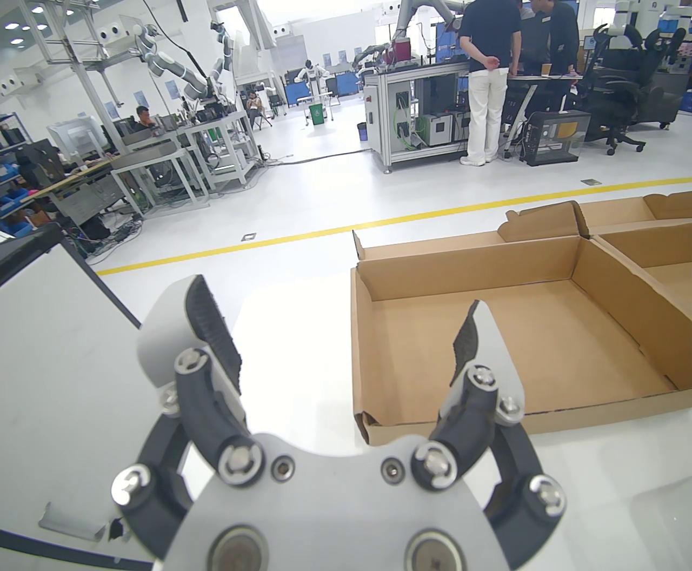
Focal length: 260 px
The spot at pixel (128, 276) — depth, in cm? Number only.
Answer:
221.1
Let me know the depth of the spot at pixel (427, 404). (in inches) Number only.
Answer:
10.4
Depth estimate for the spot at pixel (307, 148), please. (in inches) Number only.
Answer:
173.7
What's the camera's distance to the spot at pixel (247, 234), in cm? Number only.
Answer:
244.2
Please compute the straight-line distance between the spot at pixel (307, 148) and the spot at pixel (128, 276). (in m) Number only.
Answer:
3.457
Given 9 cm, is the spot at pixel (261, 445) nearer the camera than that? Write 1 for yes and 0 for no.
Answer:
1
